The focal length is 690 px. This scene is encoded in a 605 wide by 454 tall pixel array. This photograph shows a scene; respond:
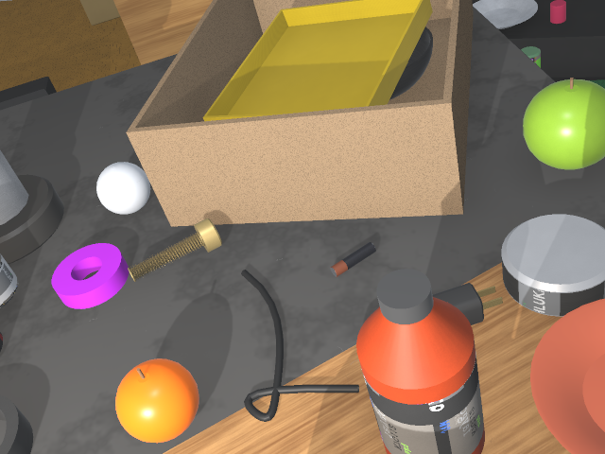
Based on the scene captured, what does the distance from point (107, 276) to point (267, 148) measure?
196mm

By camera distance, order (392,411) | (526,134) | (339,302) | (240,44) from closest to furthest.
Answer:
(392,411), (339,302), (526,134), (240,44)

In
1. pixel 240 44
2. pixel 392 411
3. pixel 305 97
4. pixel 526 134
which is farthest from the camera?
pixel 240 44

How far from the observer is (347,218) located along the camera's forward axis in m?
0.663

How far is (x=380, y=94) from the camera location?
673 mm

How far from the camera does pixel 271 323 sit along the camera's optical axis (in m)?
0.586

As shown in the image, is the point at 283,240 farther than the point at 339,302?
Yes

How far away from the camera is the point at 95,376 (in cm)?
58.8

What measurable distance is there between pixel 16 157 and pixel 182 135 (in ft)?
1.285

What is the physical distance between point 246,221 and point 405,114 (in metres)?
0.208

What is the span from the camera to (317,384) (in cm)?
52.1

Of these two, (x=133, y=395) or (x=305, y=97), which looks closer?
(x=133, y=395)

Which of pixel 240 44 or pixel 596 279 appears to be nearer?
pixel 596 279

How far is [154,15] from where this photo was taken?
153.0 centimetres

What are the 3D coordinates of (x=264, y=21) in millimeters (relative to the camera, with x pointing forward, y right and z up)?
(975, -54, 292)

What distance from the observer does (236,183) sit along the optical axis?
661 millimetres

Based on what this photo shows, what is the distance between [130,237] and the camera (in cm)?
72.4

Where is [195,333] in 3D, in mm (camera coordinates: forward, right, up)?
(598, -93, -93)

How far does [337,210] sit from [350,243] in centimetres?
3.9

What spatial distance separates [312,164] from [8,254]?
347mm

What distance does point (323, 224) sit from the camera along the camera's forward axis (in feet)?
2.186

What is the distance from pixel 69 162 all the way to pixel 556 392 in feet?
2.141

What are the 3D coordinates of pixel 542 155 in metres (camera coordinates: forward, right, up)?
(0.621, 0.217, 0.065)
